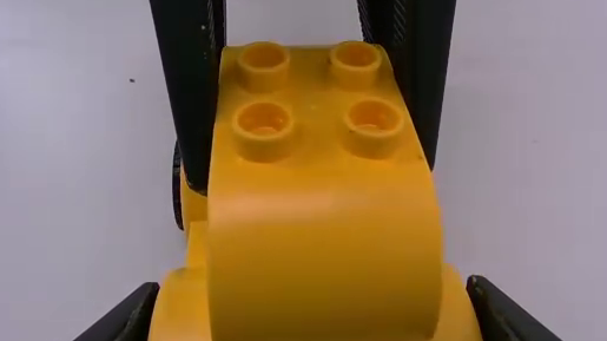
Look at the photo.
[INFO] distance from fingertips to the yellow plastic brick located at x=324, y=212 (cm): 3.8
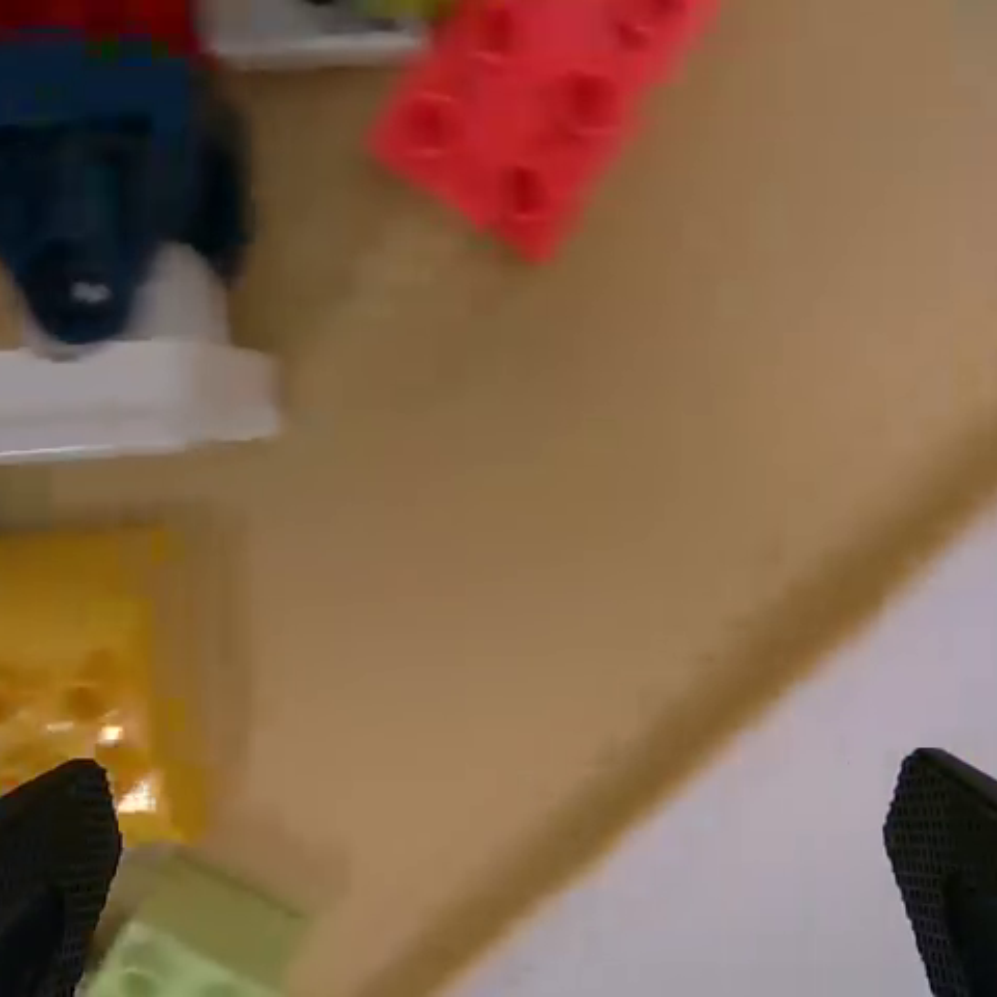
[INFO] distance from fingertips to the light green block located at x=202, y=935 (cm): 10.1
